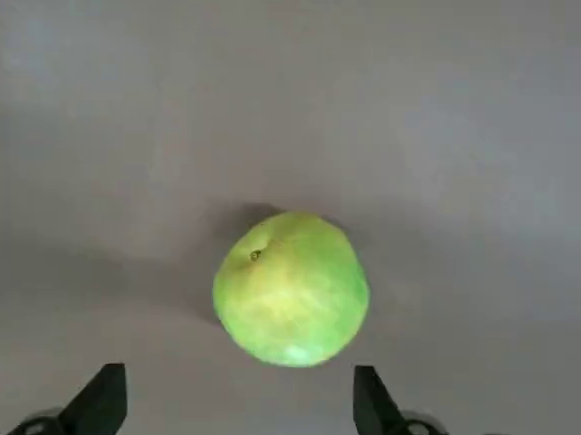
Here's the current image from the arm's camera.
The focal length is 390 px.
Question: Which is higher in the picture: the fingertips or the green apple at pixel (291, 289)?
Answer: The green apple at pixel (291, 289).

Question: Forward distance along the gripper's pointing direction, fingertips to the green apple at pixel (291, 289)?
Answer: 3.2 cm.

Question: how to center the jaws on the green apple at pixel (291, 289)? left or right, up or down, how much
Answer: Right: 2.1 cm, up: 2.6 cm.

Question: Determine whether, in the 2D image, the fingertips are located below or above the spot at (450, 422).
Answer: Above.

